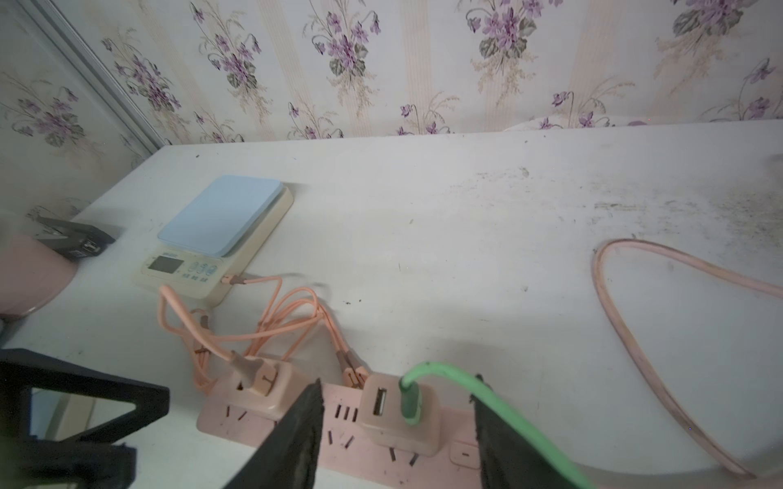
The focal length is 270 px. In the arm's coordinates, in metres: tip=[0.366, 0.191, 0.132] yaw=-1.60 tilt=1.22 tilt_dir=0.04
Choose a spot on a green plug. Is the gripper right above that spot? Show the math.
Green plug: pixel (411, 401)
Going straight down, the gripper lands at: (417, 435)
Error right in the picture ≈ 0.001 m
Error up in the picture ≈ 0.008 m
Picture right, in the arm's axes = (cos(yaw), sin(yaw)) = (cos(-1.60), sin(-1.60)) = (-0.029, -1.000)
Picture up, in the arm's axes = (-sin(yaw), cos(yaw)) = (1.000, -0.029)
Move = error right × picture right + error up × picture up = 0.001 × (-0.029, -1.000) + 0.008 × (1.000, -0.029) = (0.008, -0.001) m
New position = tip + move = (0.366, 0.191) + (0.008, -0.001) = (0.374, 0.190) m
Distance to move = √(0.008² + (-0.001)²) = 0.008 m
Lined up (within 0.02 m)? 0.008 < 0.02, so yes
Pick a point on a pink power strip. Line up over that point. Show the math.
Pink power strip: pixel (349, 454)
Going straight down, the gripper lands at: (417, 435)
Error right in the picture ≈ -0.048 m
Error up in the picture ≈ 0.000 m
Picture right, in the arm's axes = (cos(yaw), sin(yaw)) = (cos(-1.60), sin(-1.60)) = (-0.029, -1.000)
Picture up, in the arm's axes = (-sin(yaw), cos(yaw)) = (1.000, -0.029)
Move = error right × picture right + error up × picture up = -0.048 × (-0.029, -1.000) + 0.000 × (1.000, -0.029) = (0.001, 0.048) m
New position = tip + move = (0.366, 0.191) + (0.001, 0.048) = (0.367, 0.239) m
Distance to move = √(0.001² + 0.048²) = 0.048 m
Already lined up (within 0.02 m)? 0.048 ≥ 0.02, so no
